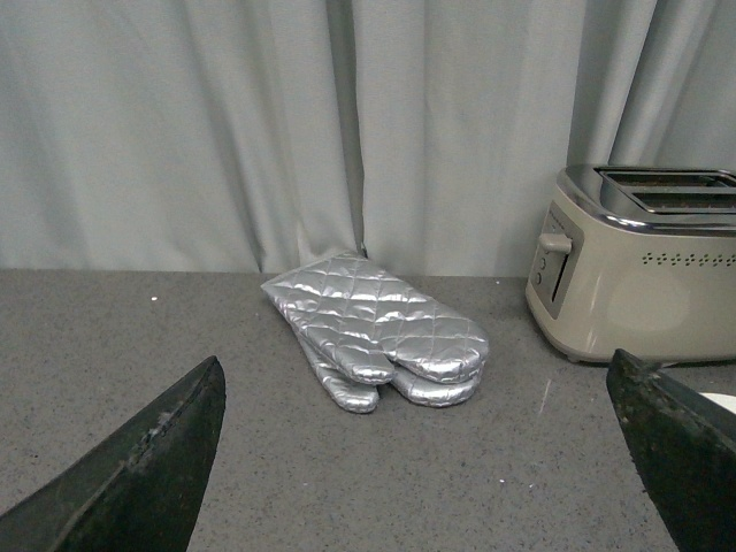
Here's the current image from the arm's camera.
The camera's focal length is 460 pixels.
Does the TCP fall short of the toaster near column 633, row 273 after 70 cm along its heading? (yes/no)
No.
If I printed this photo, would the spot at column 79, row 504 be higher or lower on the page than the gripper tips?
In the photo, the spot at column 79, row 504 appears lower than the gripper tips.
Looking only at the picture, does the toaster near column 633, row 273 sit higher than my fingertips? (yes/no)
Yes.
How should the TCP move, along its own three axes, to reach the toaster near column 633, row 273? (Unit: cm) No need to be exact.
It's 25 cm to the right, 15 cm down and 31 cm forward.
